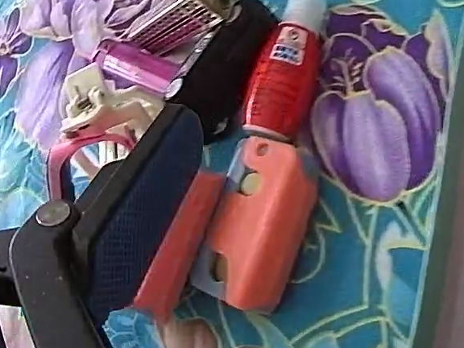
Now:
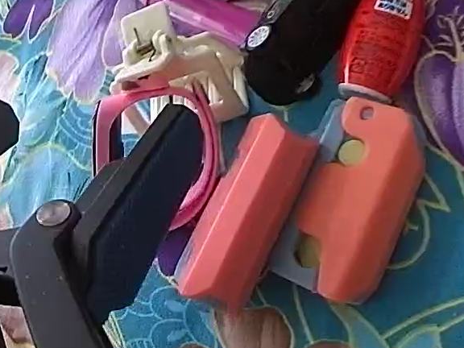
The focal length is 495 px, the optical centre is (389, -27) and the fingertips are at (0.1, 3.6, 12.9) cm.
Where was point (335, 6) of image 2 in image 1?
[241, 56]
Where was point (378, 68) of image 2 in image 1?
[273, 110]
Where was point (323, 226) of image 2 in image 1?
[228, 247]
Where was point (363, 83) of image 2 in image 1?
[261, 124]
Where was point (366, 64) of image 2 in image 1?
[263, 107]
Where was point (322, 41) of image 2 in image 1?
[232, 88]
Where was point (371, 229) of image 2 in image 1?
[266, 250]
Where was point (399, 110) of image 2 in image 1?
[290, 146]
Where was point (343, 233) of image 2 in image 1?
[243, 252]
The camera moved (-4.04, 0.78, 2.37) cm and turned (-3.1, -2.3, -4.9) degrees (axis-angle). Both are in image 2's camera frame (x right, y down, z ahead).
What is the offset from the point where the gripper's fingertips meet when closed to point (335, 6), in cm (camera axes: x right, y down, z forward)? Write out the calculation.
Same point in image 1: (241, 56)
Lens distortion: too large to triangulate
Estimated depth ≈ 19.7 cm
Right of the camera = (x - centre x) · depth / focal length = (335 - 389) · 19.7 / 495 = -2.1 cm
Down from the camera = (y - centre y) · depth / focal length = (6 - (-27)) · 19.7 / 495 = 1.3 cm
From the fingertips = (right, down, depth) - fingertips = (-2.1, 1.3, 19.7) - (0.1, 3.6, 12.9) = (-2.2, -2.3, 6.8) cm
Between the fingers? no
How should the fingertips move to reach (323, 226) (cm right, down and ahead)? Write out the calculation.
Same point in image 1: (228, 247)
Lens distortion: too large to triangulate
Estimated depth ≈ 14.2 cm
Right of the camera ≈ -2.1 cm
Down from the camera ≈ 8.1 cm
From the fingertips = (right, down, depth) - fingertips = (-2.1, 8.1, 14.2) - (0.1, 3.6, 12.9) = (-2.2, 4.5, 1.3) cm
Between the fingers? no
